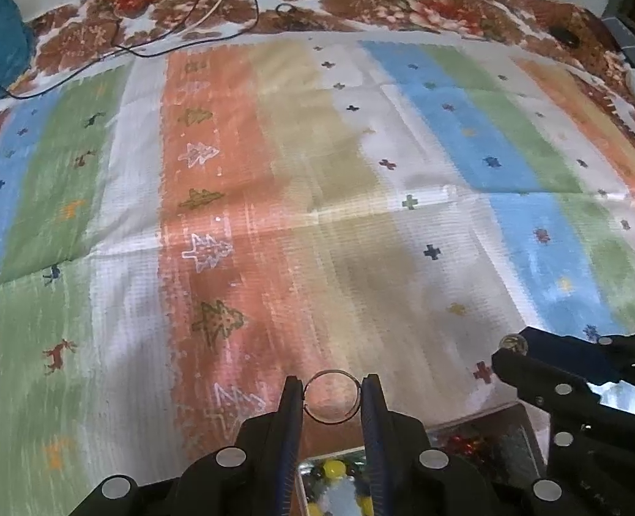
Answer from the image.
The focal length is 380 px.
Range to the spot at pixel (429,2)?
Its depth is about 69.0 centimeters.
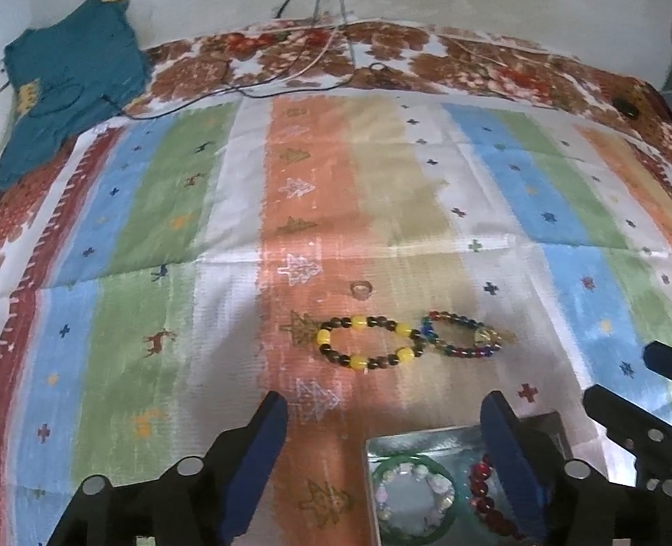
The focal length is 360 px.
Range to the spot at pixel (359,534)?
Its depth is about 19.9 centimeters.
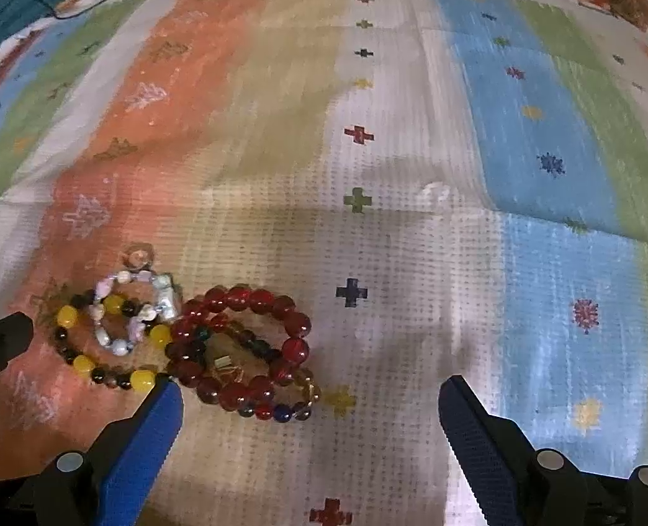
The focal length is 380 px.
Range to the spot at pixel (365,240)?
Its depth is about 20.9 centimeters.
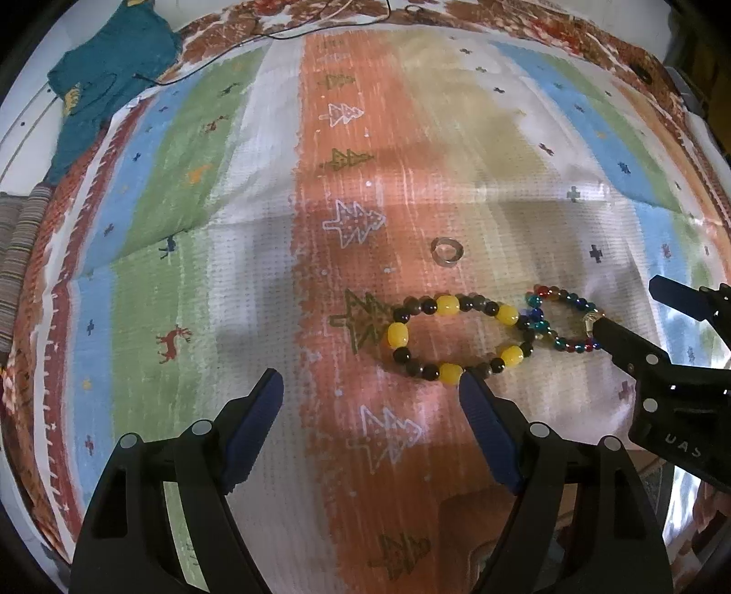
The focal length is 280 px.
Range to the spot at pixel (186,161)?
Its depth is about 21.3 centimeters.
